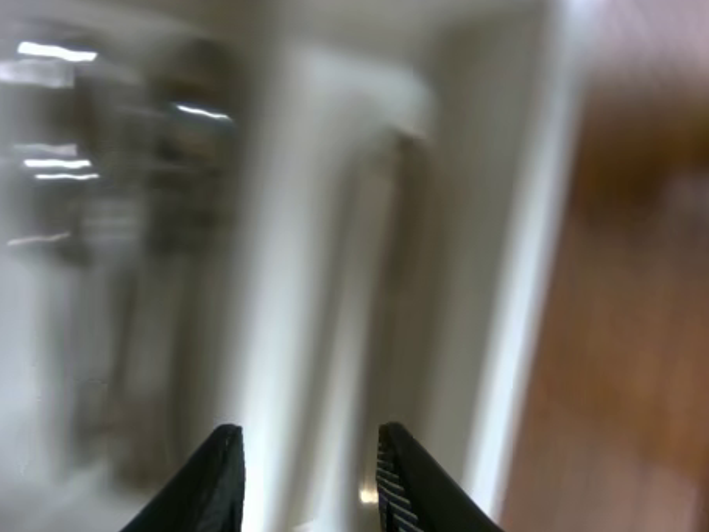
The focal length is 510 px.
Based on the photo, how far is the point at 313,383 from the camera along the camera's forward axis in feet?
0.76

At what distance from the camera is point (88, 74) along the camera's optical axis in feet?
0.62

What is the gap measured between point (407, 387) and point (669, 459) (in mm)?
172

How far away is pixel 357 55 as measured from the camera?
220mm

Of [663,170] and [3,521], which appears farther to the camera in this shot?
[663,170]

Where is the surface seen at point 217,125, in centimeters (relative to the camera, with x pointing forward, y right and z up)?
(20.5, -5.7, 5.8)

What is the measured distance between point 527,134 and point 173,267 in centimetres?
14.9

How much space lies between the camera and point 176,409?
0.21 meters

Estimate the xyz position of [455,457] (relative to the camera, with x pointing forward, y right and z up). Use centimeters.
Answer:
(20.9, 4.1, -7.8)

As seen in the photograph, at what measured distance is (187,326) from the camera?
0.21 m

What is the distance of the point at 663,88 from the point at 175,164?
24.3cm

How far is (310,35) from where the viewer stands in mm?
212

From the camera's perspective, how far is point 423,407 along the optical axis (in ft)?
0.76

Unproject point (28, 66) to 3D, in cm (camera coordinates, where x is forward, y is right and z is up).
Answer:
(18.2, -12.4, 7.6)

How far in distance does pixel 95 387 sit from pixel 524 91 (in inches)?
8.19

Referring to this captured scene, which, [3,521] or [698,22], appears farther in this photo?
[698,22]

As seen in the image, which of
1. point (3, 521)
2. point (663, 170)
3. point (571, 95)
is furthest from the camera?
point (663, 170)

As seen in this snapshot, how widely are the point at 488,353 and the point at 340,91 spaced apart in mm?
125

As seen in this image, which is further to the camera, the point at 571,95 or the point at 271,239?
the point at 571,95

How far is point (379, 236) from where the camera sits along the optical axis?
233 millimetres

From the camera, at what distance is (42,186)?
18.8 cm

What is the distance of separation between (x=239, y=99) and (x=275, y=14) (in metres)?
0.04

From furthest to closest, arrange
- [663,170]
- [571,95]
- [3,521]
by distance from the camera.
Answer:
[663,170] > [571,95] > [3,521]
